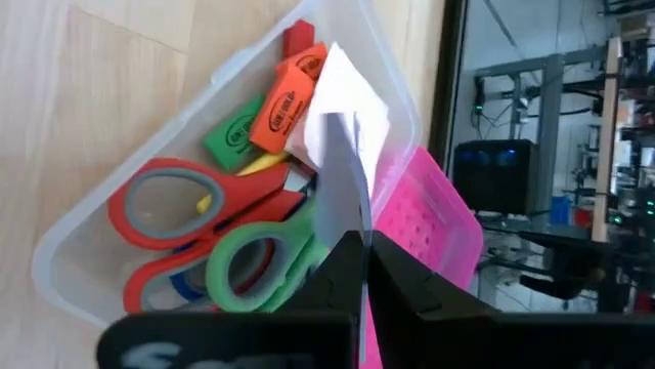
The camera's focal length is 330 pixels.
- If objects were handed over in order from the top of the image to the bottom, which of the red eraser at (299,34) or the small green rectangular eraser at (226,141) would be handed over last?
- The small green rectangular eraser
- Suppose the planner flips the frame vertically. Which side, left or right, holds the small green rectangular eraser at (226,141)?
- Left
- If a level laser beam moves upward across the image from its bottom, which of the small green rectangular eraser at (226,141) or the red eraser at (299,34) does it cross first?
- The small green rectangular eraser
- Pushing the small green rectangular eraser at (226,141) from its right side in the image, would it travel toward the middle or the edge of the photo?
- The edge
